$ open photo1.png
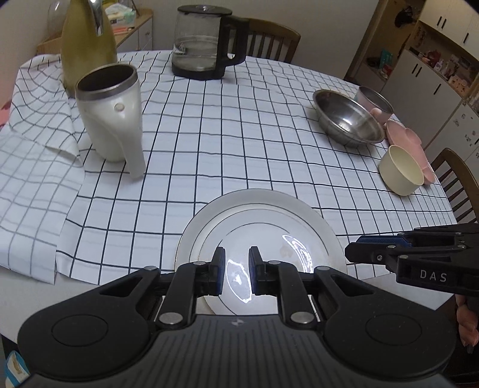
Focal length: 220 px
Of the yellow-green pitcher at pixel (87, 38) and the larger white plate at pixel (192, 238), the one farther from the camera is the yellow-green pitcher.
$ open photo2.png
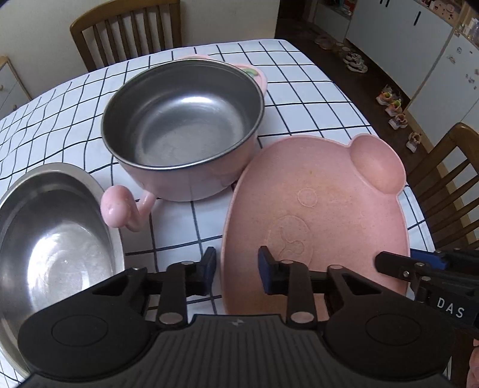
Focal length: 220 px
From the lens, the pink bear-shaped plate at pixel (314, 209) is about 18.4 cm away.
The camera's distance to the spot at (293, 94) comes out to 26.4 cm.
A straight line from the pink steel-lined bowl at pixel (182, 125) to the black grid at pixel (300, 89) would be 17.4 cm long.
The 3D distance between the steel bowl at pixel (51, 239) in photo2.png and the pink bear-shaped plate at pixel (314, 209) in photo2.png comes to 25.8 cm.
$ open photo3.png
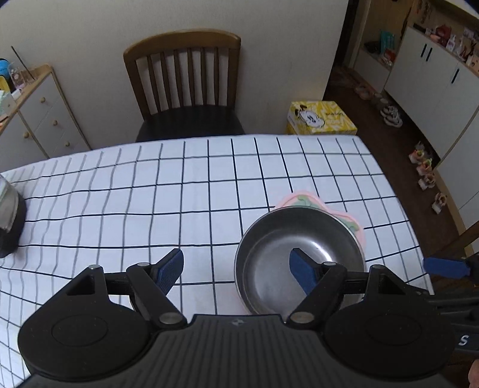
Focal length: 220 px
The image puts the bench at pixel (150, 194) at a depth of 29.7 cm.
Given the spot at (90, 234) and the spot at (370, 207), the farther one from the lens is the spot at (370, 207).
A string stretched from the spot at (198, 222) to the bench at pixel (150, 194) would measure 8.3 cm.
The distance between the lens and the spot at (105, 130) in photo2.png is 13.6 cm.
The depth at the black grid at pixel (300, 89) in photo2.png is 27.0 cm.
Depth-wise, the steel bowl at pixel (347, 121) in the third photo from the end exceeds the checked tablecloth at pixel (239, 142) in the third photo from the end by 11.8 cm.
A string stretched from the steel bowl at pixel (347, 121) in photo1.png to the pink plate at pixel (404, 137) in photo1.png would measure 24.5 cm.
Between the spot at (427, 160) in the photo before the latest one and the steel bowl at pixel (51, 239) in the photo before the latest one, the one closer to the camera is the steel bowl at pixel (51, 239) in the photo before the latest one.
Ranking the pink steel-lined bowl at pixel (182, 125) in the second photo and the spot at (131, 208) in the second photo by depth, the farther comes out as the pink steel-lined bowl at pixel (182, 125) in the second photo.
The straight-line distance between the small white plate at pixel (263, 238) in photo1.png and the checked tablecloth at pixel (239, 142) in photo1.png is 18.2 cm.
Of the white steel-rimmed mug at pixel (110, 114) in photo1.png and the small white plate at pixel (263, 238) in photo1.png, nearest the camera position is the white steel-rimmed mug.
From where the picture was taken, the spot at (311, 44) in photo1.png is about 108.7 cm away.
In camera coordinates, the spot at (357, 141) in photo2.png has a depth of 19.6 cm.
